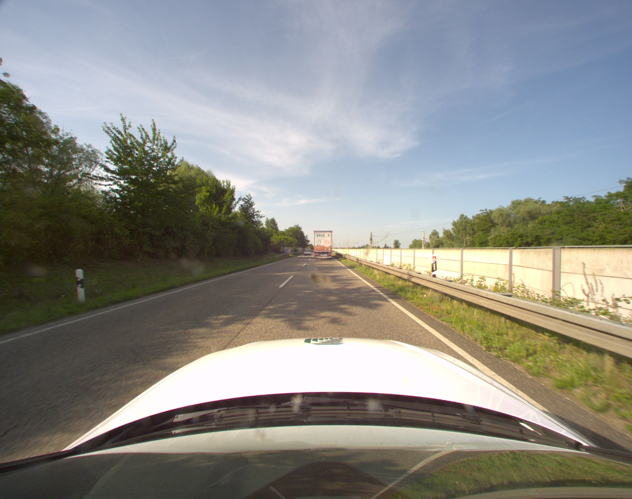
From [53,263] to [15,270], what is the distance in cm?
139

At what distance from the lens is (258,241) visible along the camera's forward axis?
1440 inches

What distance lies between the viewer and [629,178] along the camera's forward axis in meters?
37.0

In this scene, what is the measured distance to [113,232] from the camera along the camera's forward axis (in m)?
12.3

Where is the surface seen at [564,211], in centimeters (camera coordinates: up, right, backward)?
(676, 4516, -4385)

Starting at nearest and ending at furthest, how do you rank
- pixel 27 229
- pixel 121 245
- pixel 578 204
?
pixel 27 229 < pixel 121 245 < pixel 578 204

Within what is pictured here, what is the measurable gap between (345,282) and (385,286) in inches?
80.4

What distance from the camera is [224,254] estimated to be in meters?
25.6

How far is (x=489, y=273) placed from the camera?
55.3 ft

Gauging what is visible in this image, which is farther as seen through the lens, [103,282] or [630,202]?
[630,202]

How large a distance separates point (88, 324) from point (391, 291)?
319 inches

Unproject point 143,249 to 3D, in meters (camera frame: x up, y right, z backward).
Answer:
(-0.09, -11.47, -15.31)

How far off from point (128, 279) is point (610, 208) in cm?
6473

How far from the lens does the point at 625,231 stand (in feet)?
109

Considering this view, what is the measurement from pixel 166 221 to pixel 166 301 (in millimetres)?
12867

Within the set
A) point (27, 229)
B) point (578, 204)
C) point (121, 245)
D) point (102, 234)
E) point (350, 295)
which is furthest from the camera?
point (578, 204)

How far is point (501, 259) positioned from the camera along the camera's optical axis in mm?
15793

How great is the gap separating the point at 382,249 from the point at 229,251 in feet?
94.6

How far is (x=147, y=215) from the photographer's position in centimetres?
1441

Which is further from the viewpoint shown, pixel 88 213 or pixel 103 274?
pixel 88 213

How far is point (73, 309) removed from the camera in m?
5.73

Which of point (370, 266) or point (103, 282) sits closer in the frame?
point (103, 282)

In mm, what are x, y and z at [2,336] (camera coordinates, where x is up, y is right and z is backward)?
(-1569, -5725, -4258)
